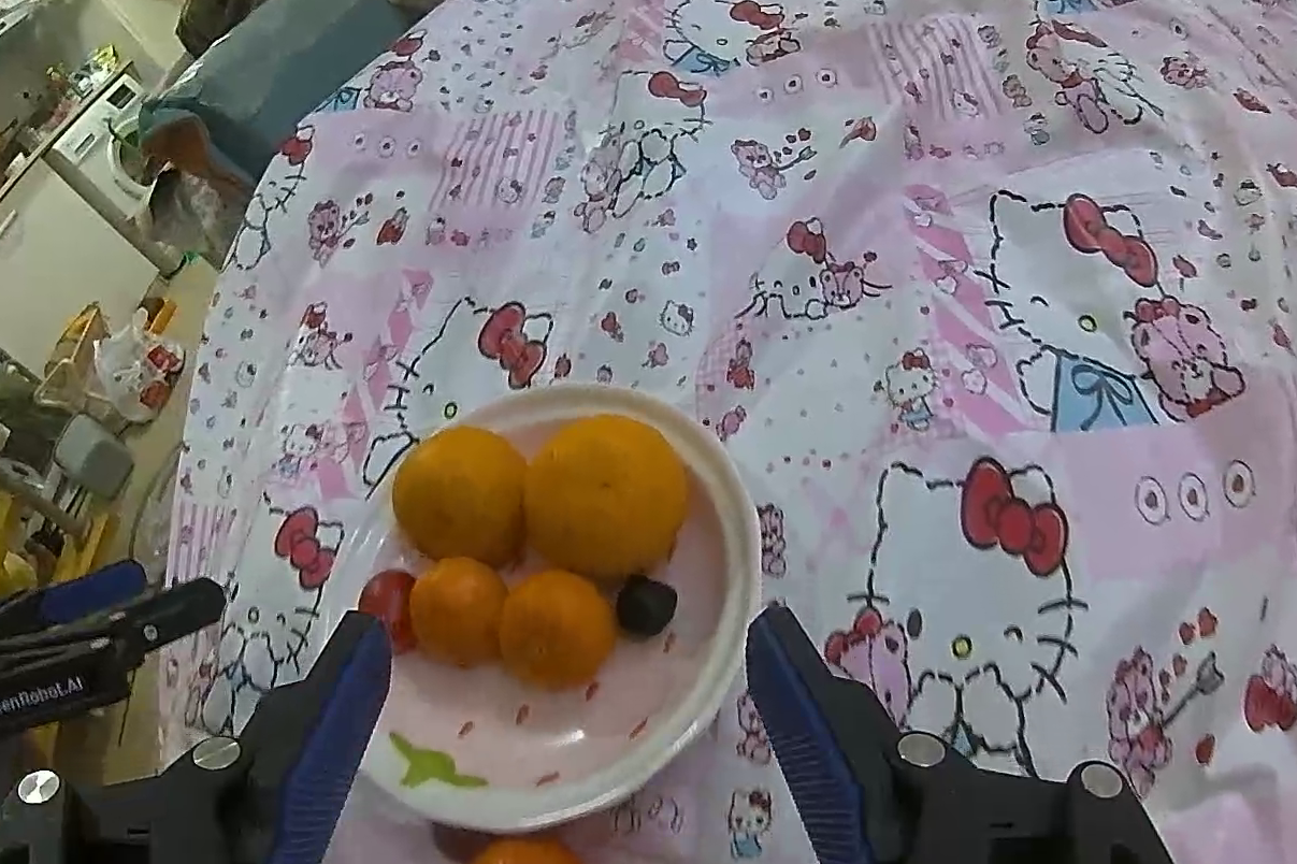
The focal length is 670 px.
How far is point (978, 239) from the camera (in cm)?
25.8
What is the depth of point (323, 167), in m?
0.46
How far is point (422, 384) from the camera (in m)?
0.37
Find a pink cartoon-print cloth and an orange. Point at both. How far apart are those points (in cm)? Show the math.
Pink cartoon-print cloth: pixel (1038, 253), depth ≈ 23.8 cm
Orange: pixel (603, 490), depth ≈ 23.8 cm
Difference in the image plane ≈ 22.8 cm
Depth difference = 23.8 − 23.8 = 0.0 cm
Total distance = √(difference in the image plane² + depth difference²) = √(22.8² + 0.0²) = 22.8 cm
